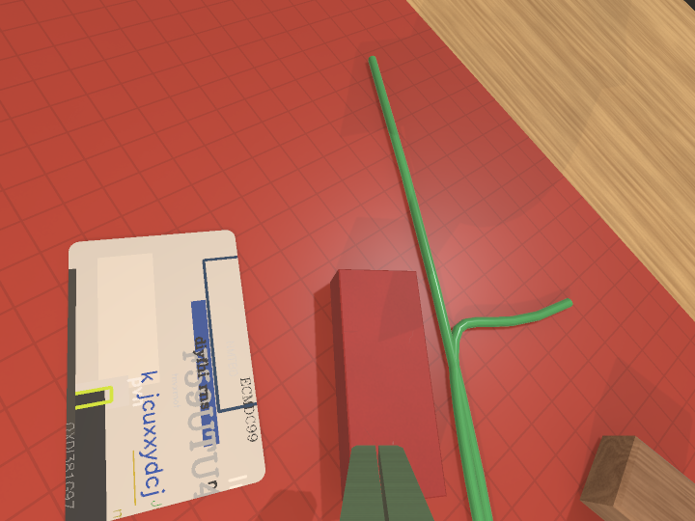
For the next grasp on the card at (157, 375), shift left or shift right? left
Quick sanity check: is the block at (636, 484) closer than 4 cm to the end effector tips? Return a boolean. false
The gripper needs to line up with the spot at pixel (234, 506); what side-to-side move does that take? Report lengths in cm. left 4.1 cm
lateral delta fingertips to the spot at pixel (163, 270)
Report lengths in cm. left 7.0 cm
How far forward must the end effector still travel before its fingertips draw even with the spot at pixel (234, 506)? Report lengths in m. around 0.011 m
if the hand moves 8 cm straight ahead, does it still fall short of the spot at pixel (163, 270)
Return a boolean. false
